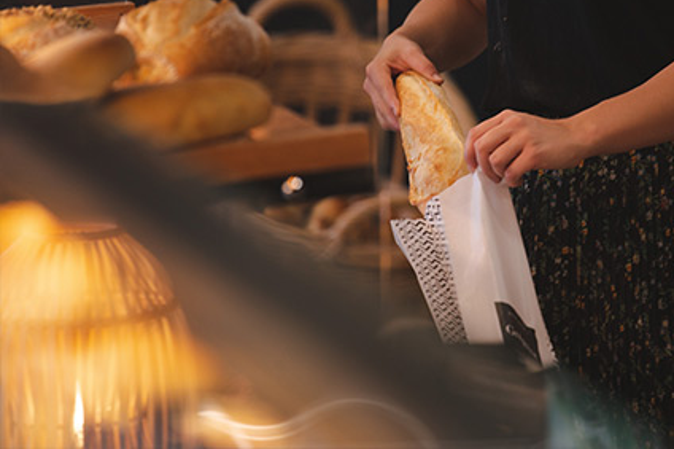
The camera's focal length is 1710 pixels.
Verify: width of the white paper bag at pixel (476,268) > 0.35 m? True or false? false
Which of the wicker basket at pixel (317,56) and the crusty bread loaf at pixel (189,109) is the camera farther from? That's the wicker basket.
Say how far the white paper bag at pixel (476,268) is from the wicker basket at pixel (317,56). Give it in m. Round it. Looks like 0.6 m.
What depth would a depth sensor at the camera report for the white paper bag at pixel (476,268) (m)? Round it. Depth: 2.3 m.
